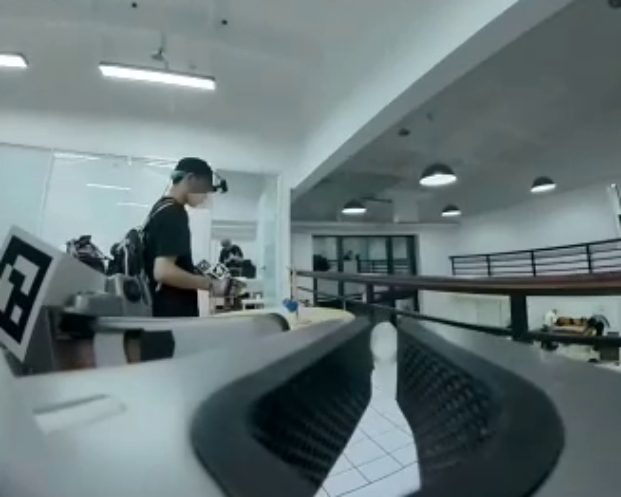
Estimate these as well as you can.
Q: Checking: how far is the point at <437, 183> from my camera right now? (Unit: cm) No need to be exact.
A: It's 313 cm away.
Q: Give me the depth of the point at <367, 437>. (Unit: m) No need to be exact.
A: Its depth is about 0.55 m.
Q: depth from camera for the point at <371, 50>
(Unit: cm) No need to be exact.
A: Around 174 cm.
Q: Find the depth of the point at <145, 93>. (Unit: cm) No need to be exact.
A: Close to 332 cm.
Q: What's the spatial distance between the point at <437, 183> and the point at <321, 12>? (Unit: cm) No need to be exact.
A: Around 230 cm.
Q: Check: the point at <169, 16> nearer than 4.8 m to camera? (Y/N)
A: Y
